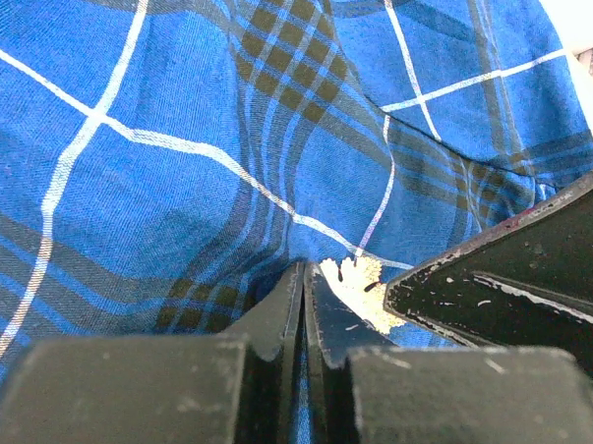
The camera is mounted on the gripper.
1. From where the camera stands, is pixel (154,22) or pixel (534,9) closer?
Pixel (154,22)
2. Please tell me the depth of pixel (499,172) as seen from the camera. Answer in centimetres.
19.9 cm
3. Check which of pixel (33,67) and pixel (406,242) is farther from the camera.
Pixel (406,242)
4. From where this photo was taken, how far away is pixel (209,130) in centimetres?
10.5 cm
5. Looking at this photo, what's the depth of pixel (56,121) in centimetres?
8.6 cm
